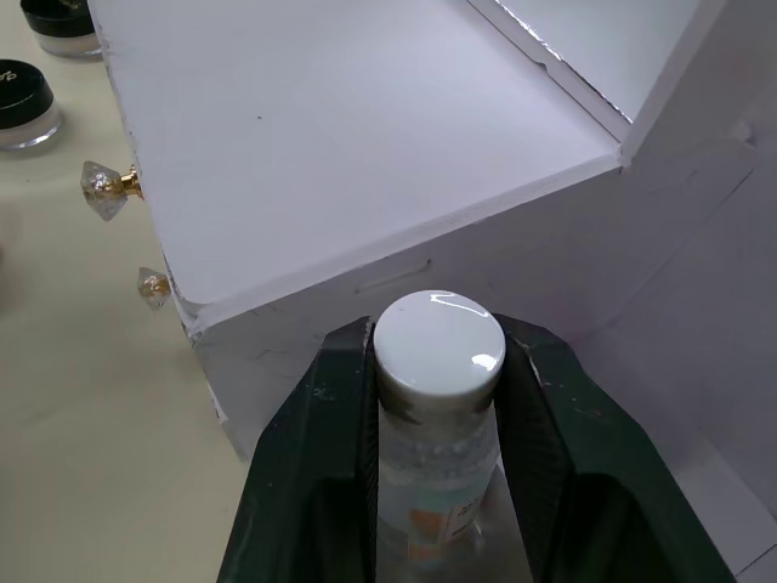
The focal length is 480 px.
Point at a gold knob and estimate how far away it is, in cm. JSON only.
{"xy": [106, 188], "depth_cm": 14.7}
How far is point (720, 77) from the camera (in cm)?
10.0
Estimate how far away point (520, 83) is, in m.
0.147
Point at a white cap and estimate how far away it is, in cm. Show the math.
Pixel: (438, 343)
Edges: (377, 362), (504, 344)
Size in the image = √((504 - 377)² + (362 - 344)²) = 128 px
Actual size ≈ 2.2 cm
Depth = focal length × actual size / size in the image = 480 × 2.2 / 128 = 8.2 cm
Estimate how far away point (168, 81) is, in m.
0.133
